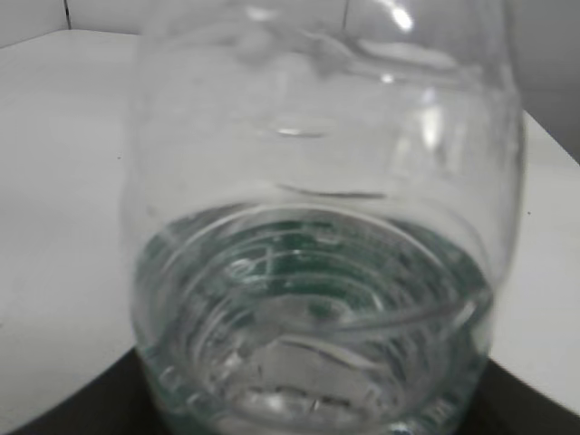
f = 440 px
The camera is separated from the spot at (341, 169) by 32.2 cm.
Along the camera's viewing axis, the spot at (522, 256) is 25.5 cm out.
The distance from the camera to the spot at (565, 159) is 38.0 cm.
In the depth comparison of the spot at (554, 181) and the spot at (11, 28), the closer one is the spot at (554, 181).
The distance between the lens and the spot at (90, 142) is 34.6 cm.
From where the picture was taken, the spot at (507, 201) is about 30.5 cm away.
